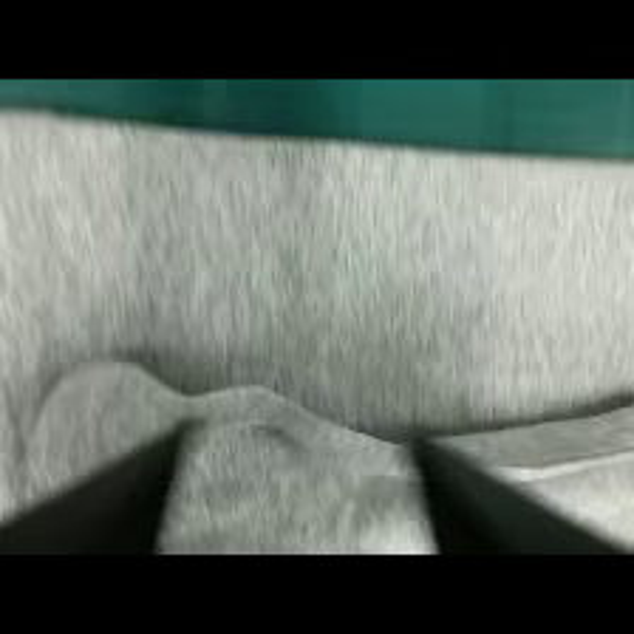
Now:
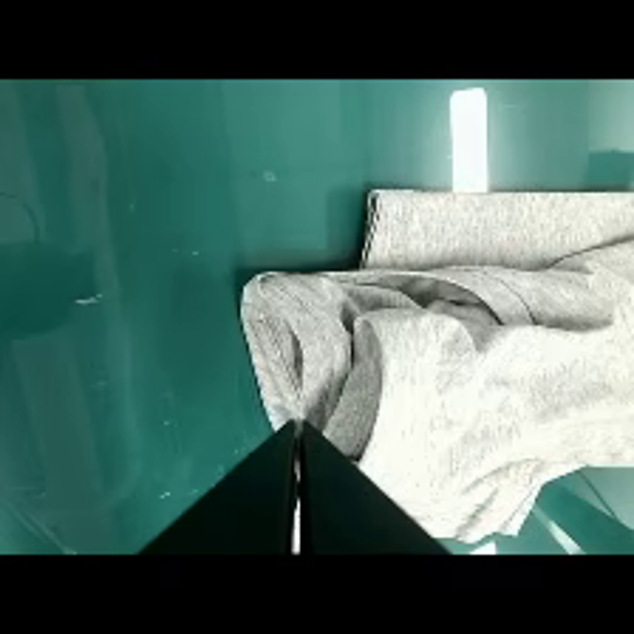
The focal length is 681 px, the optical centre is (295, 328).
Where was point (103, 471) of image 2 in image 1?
out of view
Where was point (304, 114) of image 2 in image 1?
out of view
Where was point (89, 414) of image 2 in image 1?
out of view
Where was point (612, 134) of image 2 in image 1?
out of view
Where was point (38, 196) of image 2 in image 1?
out of view
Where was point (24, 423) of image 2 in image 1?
out of view
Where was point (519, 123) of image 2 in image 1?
out of view
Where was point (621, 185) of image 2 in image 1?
out of view
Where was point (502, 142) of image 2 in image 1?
out of view
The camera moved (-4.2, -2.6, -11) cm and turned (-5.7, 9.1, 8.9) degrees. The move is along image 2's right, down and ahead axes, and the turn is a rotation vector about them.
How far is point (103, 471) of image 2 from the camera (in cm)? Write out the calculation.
Same point in image 1: out of view, so can't triangulate
Estimated depth ≈ 30.4 cm
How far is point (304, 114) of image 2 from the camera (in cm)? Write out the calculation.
Same point in image 1: out of view, so can't triangulate
Estimated depth ≈ 31.1 cm
